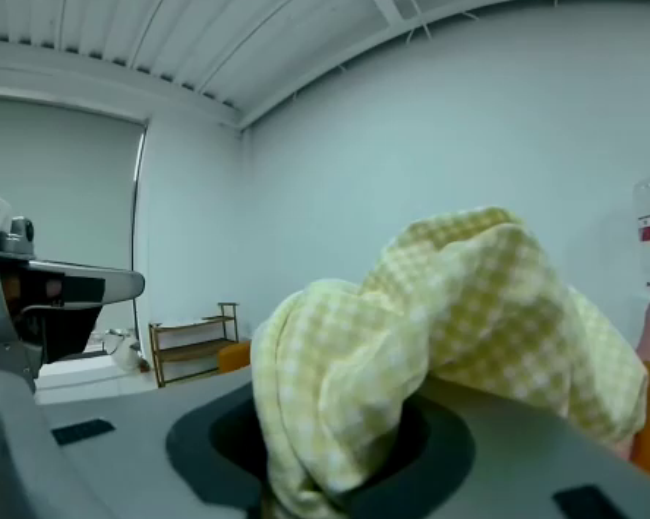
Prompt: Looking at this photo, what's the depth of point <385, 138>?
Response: Estimated at 48.5 in.

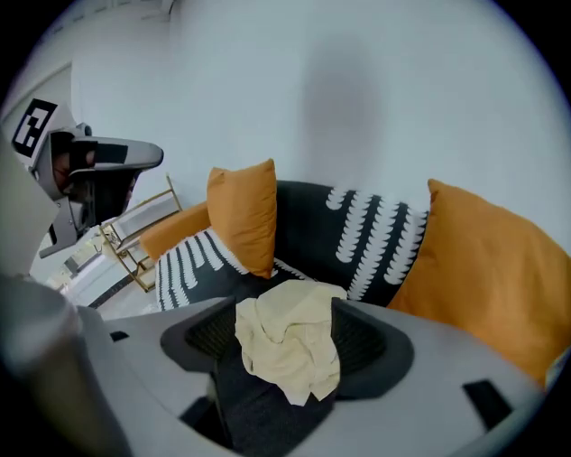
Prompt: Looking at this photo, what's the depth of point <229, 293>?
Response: Estimated at 15.5 in.

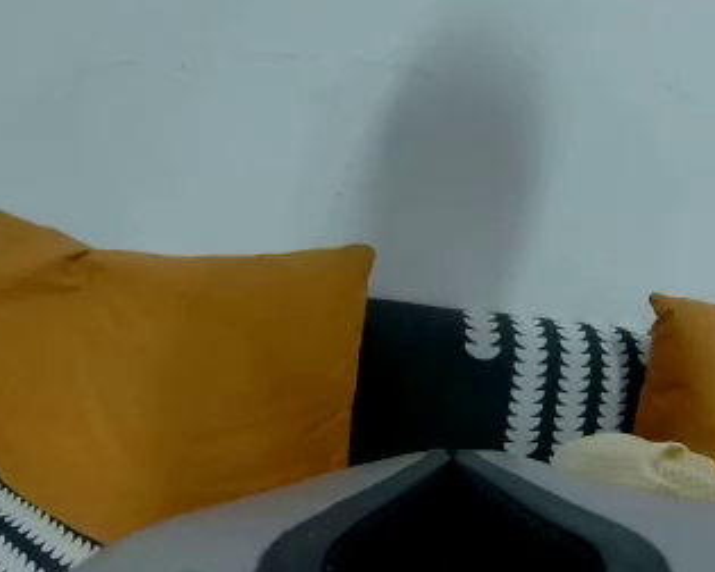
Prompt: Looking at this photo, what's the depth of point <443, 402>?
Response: Estimated at 14.9 in.

